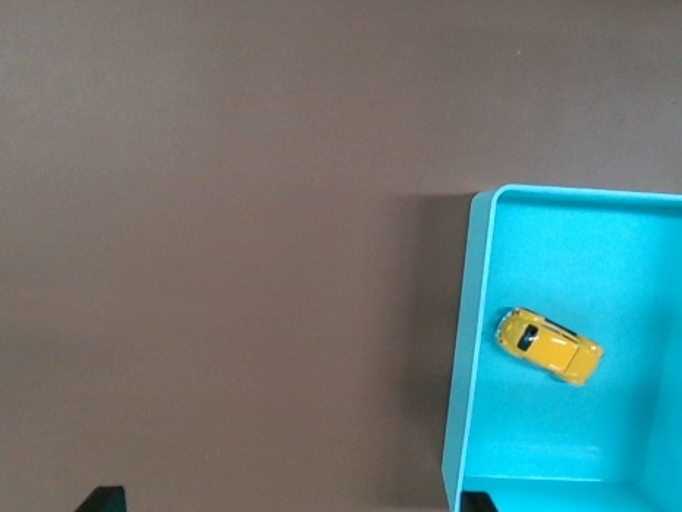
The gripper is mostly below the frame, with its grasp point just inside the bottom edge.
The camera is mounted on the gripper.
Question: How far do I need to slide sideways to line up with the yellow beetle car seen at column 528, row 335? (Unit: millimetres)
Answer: 199 mm right.

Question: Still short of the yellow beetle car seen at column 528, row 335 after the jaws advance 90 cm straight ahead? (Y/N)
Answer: N.

